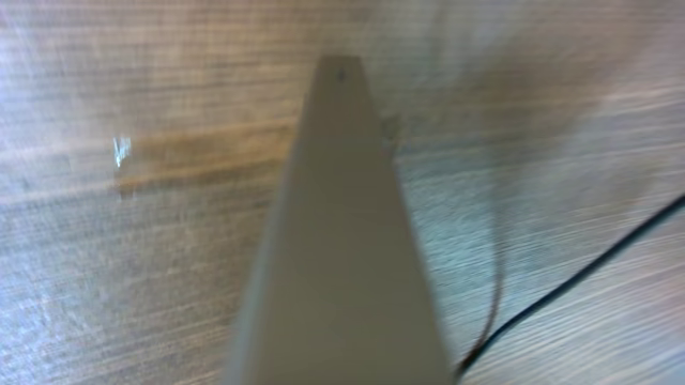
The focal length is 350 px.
pixel 70,289 camera distance: 102 millimeters
range delta pixel 501,351 minus pixel 434,70: 81 millimeters
pixel 612,356 vs pixel 41,231 depth delta: 168 millimeters
